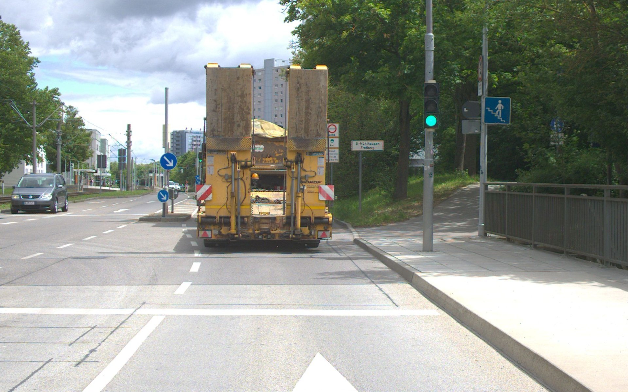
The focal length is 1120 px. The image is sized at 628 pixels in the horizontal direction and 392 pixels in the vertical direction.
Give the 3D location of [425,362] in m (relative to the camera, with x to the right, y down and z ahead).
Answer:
(0.95, 1.41, 9.33)

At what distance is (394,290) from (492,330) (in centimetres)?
449

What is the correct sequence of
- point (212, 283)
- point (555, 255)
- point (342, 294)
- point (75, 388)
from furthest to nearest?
point (555, 255) → point (212, 283) → point (342, 294) → point (75, 388)

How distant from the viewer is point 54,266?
18196 millimetres

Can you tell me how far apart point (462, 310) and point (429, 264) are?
542cm

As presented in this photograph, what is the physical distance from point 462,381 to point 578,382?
3.82 ft

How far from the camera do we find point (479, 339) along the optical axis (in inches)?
416

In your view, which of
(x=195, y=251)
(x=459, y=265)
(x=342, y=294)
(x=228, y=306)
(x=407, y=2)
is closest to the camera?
(x=228, y=306)

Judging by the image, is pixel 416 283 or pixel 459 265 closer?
pixel 416 283

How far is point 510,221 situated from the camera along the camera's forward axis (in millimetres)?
22998

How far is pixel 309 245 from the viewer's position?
2196 cm

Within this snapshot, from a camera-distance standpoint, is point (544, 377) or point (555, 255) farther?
point (555, 255)

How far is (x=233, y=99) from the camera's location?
20.2 metres

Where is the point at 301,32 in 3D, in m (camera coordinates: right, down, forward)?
(-0.36, -5.16, 36.40)

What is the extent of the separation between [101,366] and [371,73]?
25932mm

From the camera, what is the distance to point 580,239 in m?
18.1

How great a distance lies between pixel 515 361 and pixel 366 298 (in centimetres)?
482

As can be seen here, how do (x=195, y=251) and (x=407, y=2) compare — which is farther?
(x=407, y=2)

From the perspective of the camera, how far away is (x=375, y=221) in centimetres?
3243

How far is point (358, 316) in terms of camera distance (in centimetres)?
1231

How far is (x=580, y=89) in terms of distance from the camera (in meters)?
20.5

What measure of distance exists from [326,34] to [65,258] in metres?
16.8

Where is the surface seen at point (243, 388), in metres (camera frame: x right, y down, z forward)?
(-0.50, 1.41, 8.12)
